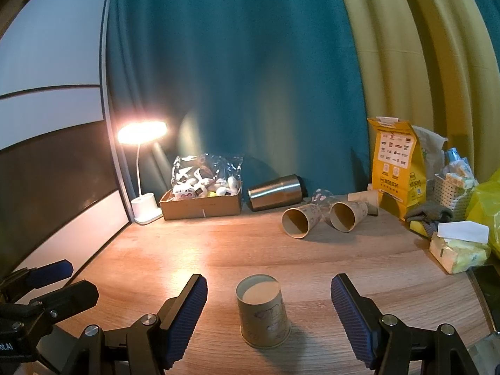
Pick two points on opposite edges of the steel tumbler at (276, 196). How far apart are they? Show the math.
Physical size: about 8.4 cm
Opposite edges: (272, 180), (279, 207)
Size in the image = sqrt((279 - 272)^2 + (207 - 180)^2) = 28 px
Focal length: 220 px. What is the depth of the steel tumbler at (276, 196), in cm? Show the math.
Depth = focal length * physical size / size in the image = 220 * 8.4 / 28 = 66.0 cm
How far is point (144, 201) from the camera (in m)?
0.641
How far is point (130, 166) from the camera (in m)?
0.617
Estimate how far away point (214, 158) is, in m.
0.638
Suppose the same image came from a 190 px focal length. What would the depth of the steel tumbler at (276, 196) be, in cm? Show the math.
Depth = focal length * physical size / size in the image = 190 * 8.4 / 28 = 57.0 cm
